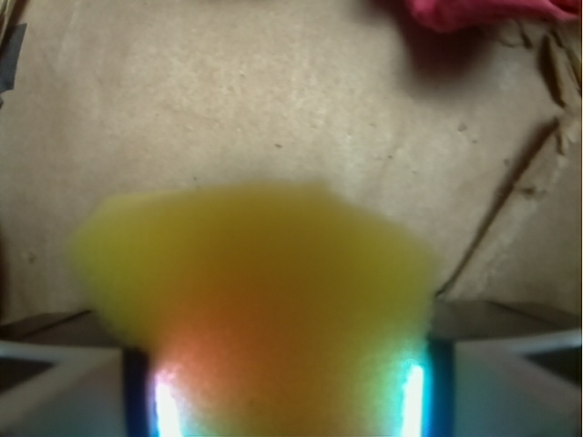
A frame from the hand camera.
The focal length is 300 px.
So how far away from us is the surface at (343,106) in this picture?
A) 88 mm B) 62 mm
B) 62 mm
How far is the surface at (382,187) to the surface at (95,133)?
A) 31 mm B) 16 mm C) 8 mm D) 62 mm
D) 62 mm
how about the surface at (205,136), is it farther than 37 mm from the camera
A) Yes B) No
A) Yes
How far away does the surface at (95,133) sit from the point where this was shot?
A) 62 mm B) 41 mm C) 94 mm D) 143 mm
A) 62 mm
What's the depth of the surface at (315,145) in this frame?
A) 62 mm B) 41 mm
A) 62 mm
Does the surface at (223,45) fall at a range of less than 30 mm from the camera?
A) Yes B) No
B) No
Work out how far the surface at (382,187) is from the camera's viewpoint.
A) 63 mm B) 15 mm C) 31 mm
A) 63 mm
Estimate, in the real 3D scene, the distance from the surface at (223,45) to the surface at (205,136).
19 mm
